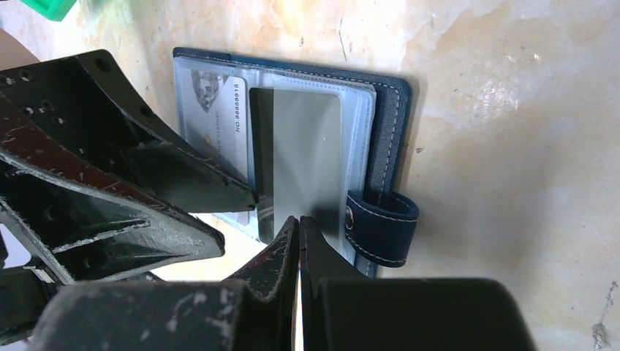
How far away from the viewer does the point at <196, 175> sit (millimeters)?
About 171 mm.
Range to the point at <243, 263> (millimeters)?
215 mm.
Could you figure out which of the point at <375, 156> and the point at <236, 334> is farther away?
The more distant is the point at <375, 156>.
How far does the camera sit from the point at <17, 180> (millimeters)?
Depth: 135 mm.
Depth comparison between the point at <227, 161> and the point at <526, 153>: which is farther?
The point at <227, 161> is more distant.
